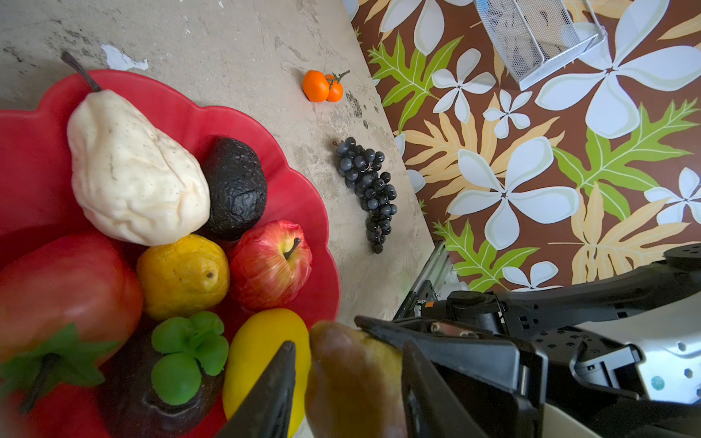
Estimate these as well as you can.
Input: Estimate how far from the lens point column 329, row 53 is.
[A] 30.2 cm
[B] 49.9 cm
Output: B
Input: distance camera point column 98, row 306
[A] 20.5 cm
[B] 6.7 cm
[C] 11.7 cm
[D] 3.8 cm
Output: C
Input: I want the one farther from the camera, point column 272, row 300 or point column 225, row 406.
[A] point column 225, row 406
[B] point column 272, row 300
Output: B
